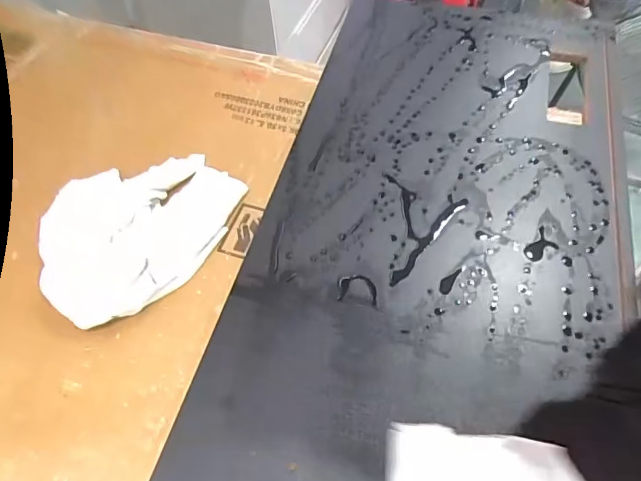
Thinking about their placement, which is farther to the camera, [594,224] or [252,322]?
[594,224]

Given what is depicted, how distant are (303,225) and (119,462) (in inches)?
10.30

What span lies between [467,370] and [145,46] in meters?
0.60

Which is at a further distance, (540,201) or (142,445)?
(540,201)

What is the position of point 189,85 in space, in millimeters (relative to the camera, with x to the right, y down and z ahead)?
(-173, -204, 600)

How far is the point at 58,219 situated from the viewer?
466 millimetres

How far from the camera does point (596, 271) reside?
422mm

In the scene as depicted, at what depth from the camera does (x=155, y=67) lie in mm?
627

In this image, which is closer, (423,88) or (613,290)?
(613,290)

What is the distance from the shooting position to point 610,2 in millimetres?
1582

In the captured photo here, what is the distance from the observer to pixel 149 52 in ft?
2.10

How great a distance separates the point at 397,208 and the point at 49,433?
37.5cm

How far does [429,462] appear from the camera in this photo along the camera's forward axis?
0.33 metres

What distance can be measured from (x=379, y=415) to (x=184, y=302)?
212mm

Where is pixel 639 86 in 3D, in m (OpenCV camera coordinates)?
(0.955, -0.460, 1.364)

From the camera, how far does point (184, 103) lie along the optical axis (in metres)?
0.59

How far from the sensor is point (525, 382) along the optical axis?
0.38 m

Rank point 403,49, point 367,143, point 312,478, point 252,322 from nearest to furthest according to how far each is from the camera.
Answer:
point 312,478 < point 252,322 < point 367,143 < point 403,49

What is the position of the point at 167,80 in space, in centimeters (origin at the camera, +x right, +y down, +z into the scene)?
(-20.6, -21.6, 61.2)

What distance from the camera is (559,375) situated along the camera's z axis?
374 millimetres

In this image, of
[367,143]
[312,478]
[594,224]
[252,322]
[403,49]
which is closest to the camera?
[312,478]

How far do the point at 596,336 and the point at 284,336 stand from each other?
0.885 feet

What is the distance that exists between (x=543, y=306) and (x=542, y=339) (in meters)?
0.03
